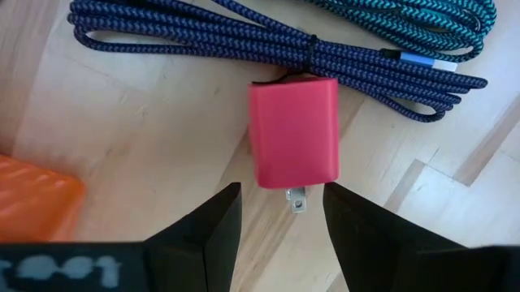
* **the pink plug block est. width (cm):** 3.3
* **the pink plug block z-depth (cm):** 9.3
